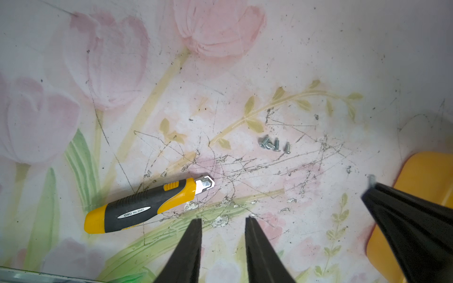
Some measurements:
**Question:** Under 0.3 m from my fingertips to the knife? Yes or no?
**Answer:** Yes

